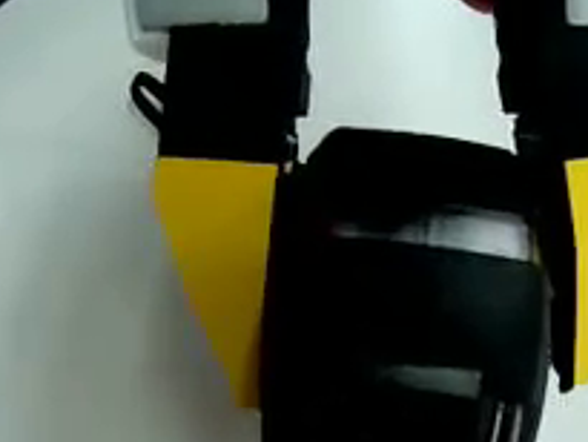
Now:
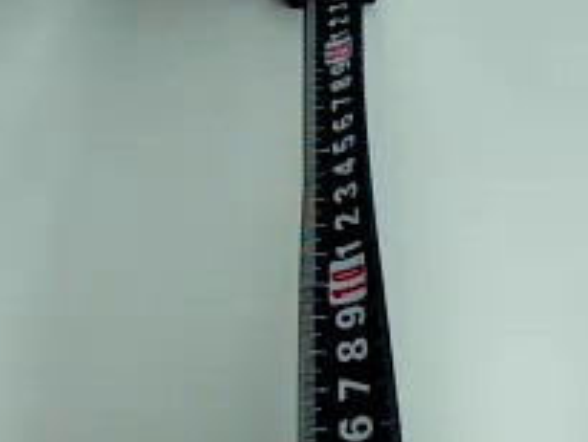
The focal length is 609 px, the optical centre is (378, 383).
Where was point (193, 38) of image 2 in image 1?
out of view
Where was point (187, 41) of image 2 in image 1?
out of view
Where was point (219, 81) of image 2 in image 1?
out of view
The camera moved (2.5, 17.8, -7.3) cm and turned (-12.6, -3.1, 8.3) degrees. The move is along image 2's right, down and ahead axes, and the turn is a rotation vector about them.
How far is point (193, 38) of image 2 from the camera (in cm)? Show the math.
Same point in image 1: out of view, so can't triangulate
Depth ≈ 21.1 cm
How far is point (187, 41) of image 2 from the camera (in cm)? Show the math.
Same point in image 1: out of view, so can't triangulate
Depth ≈ 21.0 cm
